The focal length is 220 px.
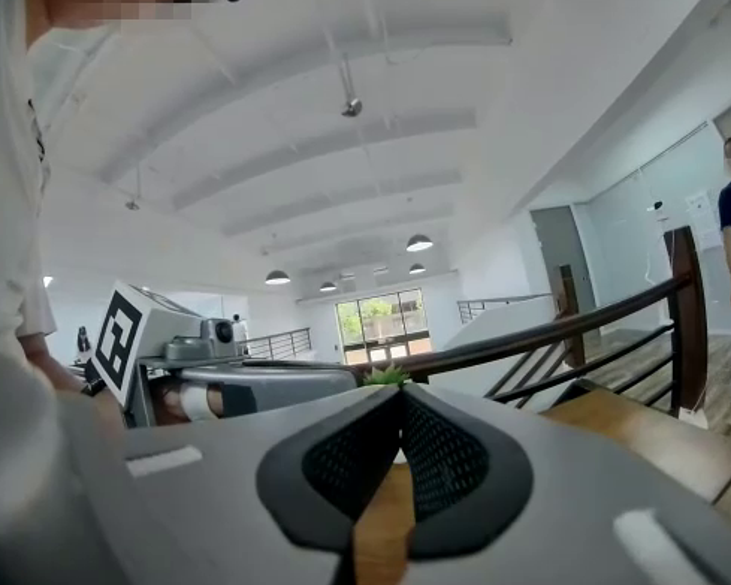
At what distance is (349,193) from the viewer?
455.2 cm

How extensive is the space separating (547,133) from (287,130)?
10.846 feet

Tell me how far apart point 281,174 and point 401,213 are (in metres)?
3.002

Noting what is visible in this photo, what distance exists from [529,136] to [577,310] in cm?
197.4

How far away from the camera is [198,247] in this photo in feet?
15.898

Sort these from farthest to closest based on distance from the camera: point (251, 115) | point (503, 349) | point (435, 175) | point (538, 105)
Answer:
point (435, 175)
point (251, 115)
point (538, 105)
point (503, 349)

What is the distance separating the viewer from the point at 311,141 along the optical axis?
3.092 m

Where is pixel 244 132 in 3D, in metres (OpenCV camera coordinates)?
(-1.810, -2.203, 2.645)

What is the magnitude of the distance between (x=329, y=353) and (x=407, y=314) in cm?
277.7

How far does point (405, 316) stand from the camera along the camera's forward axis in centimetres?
697.1

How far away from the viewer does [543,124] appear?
4.594 feet

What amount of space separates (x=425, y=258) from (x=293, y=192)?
4.295 meters

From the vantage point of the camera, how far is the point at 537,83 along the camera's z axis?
1.215 m

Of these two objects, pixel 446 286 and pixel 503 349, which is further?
pixel 446 286

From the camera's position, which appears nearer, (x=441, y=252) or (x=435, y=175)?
(x=435, y=175)

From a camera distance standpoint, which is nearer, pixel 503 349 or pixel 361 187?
pixel 503 349

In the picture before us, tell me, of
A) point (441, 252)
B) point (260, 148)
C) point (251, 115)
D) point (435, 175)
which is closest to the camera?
point (251, 115)

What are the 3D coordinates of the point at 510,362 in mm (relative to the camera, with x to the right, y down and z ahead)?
(1479, 768, 2012)

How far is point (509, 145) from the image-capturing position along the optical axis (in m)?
2.135

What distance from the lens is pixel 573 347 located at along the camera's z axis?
1829 mm

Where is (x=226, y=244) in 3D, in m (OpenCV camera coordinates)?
(-3.606, -1.159, 5.427)

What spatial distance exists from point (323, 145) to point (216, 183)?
2.127m

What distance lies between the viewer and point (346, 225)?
224.07 inches
